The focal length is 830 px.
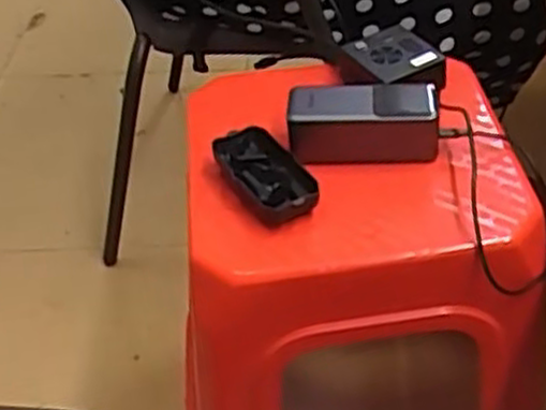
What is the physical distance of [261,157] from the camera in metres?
0.720

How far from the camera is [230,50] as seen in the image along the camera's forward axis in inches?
43.91

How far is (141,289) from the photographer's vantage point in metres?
1.304

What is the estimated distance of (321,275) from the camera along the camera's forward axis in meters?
0.645

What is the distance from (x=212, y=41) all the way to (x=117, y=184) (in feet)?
1.061

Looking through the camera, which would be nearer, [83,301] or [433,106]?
[433,106]

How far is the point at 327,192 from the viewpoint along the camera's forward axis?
0.714 metres

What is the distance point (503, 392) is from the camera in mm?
736

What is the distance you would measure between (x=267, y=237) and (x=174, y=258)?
0.732 m

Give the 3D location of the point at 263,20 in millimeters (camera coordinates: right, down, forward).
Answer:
(-12, -234, 1056)

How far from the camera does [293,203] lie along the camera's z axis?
2.190ft

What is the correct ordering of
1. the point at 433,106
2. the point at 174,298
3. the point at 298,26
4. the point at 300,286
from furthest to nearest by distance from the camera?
the point at 174,298 → the point at 298,26 → the point at 433,106 → the point at 300,286

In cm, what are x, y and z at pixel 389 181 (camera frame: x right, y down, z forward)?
(10.2, -2.0, 72.2)

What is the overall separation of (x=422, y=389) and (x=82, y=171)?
2.238 feet

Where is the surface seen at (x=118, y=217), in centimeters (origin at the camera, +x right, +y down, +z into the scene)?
(-24.0, 1.8, 134.6)

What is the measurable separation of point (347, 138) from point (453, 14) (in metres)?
0.361

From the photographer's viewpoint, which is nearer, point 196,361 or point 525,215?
point 525,215

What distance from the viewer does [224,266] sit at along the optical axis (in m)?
0.662

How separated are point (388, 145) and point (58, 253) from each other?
0.819 metres

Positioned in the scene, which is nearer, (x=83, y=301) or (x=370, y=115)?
(x=370, y=115)

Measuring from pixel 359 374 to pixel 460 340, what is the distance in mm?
143

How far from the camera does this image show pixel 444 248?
650mm

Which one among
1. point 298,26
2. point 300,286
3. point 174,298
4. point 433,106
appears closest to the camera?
point 300,286
